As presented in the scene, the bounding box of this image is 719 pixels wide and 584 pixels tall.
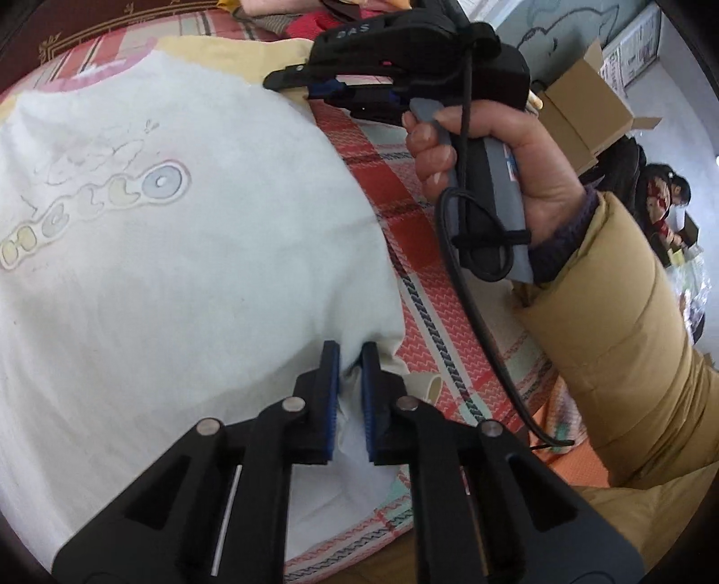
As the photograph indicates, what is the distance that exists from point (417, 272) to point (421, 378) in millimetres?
85

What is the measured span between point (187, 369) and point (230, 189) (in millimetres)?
97

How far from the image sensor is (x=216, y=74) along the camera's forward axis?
0.162 meters

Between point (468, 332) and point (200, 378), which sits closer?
point (200, 378)

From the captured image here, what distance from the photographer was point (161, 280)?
11.2cm

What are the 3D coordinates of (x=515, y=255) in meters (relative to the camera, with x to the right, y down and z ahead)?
(0.091, -0.017, 0.133)

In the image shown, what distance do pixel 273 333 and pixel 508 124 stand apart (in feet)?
0.537

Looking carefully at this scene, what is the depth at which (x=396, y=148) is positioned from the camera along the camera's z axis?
0.227 metres

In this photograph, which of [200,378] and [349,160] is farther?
[349,160]

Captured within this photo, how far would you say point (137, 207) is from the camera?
0.371 ft

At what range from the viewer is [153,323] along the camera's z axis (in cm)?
10.6

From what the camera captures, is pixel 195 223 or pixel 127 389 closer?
pixel 127 389

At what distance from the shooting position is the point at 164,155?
0.129 m

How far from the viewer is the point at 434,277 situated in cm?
19.5

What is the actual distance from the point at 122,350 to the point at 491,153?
217 millimetres

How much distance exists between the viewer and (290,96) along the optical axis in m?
0.182

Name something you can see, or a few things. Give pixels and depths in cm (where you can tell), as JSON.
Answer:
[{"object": "tan padded sleeve", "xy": [629, 341]}, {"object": "white T-shirt", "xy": [179, 251], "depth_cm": 12.1}, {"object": "black cable", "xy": [476, 314]}, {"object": "plaid bedspread", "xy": [431, 287], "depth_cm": 19.1}]

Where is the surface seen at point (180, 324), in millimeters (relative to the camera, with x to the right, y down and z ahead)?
(-79, 18, 113)
